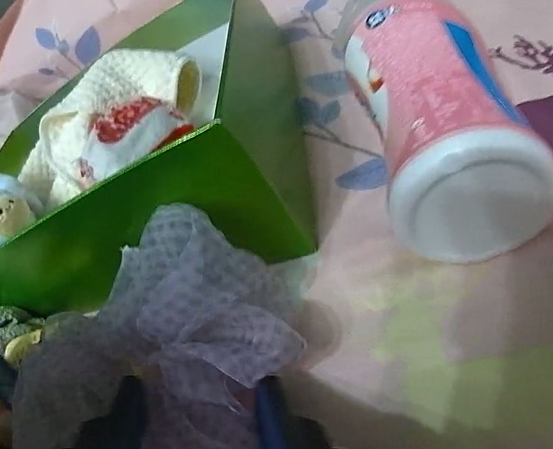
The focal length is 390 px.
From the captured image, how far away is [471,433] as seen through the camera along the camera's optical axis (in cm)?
8.9

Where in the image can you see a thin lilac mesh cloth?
(196, 297)

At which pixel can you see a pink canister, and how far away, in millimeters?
(453, 128), 91 millimeters

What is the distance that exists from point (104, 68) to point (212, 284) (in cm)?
20.4

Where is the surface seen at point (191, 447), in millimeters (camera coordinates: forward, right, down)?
(93, -22, 62)

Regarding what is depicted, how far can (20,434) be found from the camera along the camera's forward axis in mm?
100

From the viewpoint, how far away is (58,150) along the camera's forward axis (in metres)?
0.22

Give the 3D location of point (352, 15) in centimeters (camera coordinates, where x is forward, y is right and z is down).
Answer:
(15.0, 3.7, -9.1)

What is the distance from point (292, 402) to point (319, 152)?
119mm

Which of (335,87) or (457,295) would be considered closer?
(457,295)

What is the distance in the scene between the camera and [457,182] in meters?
0.10

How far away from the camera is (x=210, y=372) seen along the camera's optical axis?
10.2cm

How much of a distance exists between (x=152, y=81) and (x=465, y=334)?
228 millimetres

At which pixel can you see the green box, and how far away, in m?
(139, 209), 0.132 m

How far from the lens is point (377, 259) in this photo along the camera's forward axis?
140mm

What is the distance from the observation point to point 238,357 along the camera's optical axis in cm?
10.3

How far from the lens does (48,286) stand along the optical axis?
6.80 inches

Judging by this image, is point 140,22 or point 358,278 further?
point 140,22

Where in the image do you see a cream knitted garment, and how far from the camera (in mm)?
(102, 109), 224 mm

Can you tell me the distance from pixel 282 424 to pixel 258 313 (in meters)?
0.03
